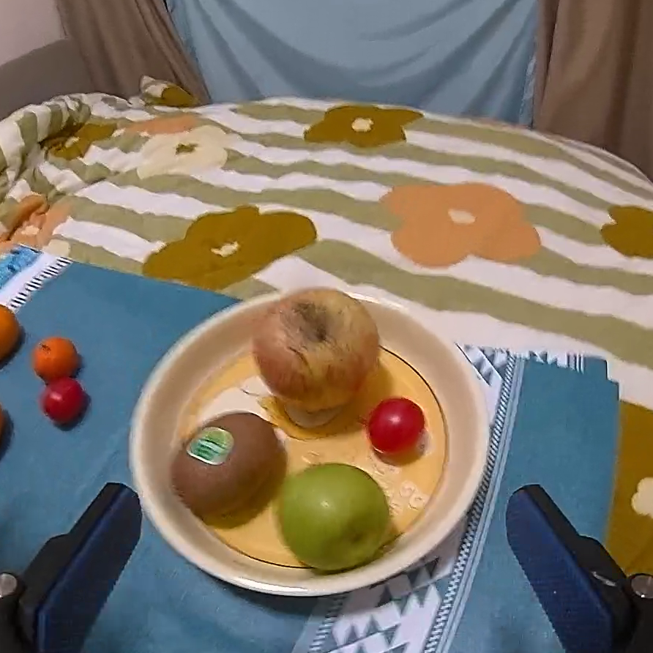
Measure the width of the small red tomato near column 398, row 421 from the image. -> Probably around 0.031 m.
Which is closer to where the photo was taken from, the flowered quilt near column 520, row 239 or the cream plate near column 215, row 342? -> The cream plate is in front.
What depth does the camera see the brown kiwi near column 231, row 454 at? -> It's about 0.220 m away.
